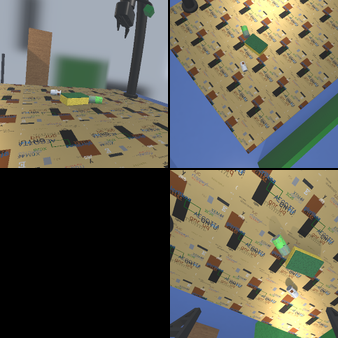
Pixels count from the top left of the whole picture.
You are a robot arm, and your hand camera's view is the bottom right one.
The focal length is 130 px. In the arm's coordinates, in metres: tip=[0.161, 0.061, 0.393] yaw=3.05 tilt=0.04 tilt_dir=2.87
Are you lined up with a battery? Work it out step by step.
Battery: at (281, 245)
Going straight down, the gripper lands at: (266, 224)
Offset right in the picture ~ 0.041 m
Offset up in the picture ~ -0.055 m
Picture right, in the arm's axes = (cos(yaw), sin(yaw)) = (cos(3.05), sin(3.05)) = (-0.996, 0.091)
Picture up, in the arm's axes = (-sin(yaw), cos(yaw)) = (-0.091, -0.996)
Move = offset right * picture right + offset up * picture up = 0.041 * (-0.996, 0.091) + (-0.055) * (-0.091, -0.996) = (-0.036, 0.059) m
New position = tip + move = (0.161, 0.061) + (-0.036, 0.059) = (0.125, 0.120) m
Length of the move = sqrt((-0.036)**2 + 0.059**2) = 0.069 m
Lined up (within 0.02 m)? 0.069 >= 0.02, so no
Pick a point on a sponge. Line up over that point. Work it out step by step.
Sponge: at (303, 262)
Going straight down, the gripper lands at: (266, 224)
Offset right in the picture ~ 0.115 m
Offset up in the picture ~ -0.113 m
Picture right, in the arm's axes = (cos(yaw), sin(yaw)) = (cos(3.05), sin(3.05)) = (-0.996, 0.091)
Picture up, in the arm's axes = (-sin(yaw), cos(yaw)) = (-0.091, -0.996)
Move = offset right * picture right + offset up * picture up = 0.115 * (-0.996, 0.091) + (-0.113) * (-0.091, -0.996) = (-0.104, 0.123) m
New position = tip + move = (0.161, 0.061) + (-0.104, 0.123) = (0.057, 0.184) m
Length of the move = sqrt((-0.104)**2 + 0.123**2) = 0.161 m
Lined up already (within 0.02 m)? 0.161 >= 0.02, so no
